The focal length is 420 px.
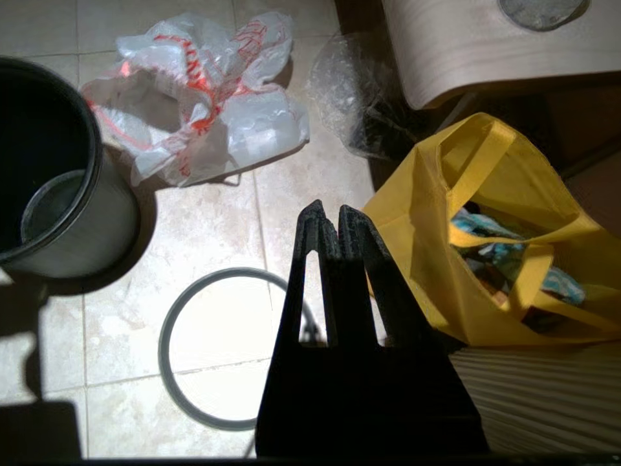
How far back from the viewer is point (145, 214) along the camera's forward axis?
0.721 meters

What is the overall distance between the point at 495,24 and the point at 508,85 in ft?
0.204

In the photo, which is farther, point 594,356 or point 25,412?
point 25,412

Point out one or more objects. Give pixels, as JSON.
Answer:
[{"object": "grey rim ring", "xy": [212, 349]}]

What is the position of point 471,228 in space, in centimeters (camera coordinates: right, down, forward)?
(21.5, -0.6, 56.0)

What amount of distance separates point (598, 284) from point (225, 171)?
583 millimetres

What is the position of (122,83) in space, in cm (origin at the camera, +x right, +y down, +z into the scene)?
(-26.9, -21.3, 58.4)

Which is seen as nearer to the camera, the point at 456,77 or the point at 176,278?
the point at 456,77

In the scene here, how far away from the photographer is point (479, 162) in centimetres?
46.1

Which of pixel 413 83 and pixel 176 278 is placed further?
pixel 176 278

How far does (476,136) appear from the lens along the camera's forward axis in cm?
44.9

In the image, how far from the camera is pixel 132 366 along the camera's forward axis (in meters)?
0.655

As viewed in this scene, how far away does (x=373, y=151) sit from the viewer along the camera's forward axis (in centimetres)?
76.4

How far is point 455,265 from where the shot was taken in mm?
457

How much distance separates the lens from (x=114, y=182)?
546 mm

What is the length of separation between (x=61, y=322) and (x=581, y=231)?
733mm

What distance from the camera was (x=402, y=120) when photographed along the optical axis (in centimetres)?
74.1

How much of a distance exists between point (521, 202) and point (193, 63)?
441mm
